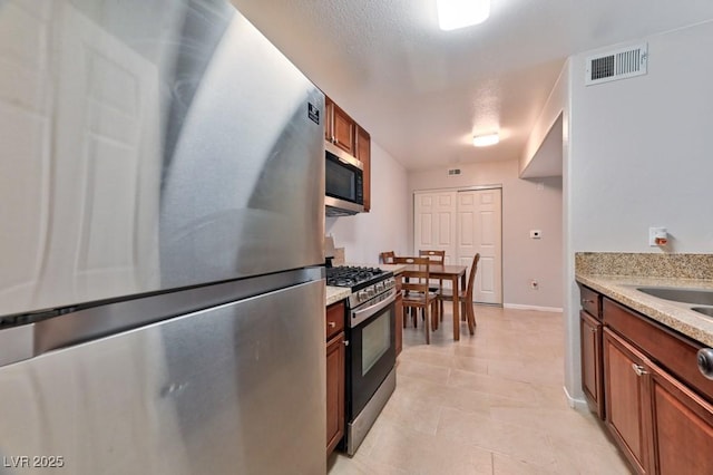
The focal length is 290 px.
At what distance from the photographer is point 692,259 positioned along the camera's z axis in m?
1.73

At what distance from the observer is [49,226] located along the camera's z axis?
417 mm

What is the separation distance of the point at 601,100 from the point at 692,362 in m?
1.76

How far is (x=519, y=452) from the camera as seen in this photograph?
5.20 ft

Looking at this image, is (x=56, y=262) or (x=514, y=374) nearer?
(x=56, y=262)

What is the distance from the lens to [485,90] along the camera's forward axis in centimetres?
247

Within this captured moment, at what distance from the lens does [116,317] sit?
0.50 metres

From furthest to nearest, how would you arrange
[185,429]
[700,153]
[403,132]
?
1. [403,132]
2. [700,153]
3. [185,429]

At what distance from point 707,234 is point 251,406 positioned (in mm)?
2596

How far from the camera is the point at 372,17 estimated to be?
5.27 ft

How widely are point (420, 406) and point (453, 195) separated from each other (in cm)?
391

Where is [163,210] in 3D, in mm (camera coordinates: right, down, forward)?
(-373, -53, 555)

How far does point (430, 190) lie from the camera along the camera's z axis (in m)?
5.32

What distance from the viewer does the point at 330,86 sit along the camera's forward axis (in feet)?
7.90

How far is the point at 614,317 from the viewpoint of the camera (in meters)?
1.46

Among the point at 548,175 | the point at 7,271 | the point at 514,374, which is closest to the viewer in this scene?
the point at 7,271

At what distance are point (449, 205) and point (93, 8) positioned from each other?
5177 millimetres

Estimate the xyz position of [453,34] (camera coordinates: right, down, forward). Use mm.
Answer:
(595, -1241, 1754)

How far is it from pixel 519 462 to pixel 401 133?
3.20 meters

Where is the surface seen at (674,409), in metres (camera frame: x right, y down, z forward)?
(1.10, 0.59, 0.99)

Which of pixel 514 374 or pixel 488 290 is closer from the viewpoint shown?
pixel 514 374

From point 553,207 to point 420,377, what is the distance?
3705 mm

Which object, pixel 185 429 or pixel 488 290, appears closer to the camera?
pixel 185 429
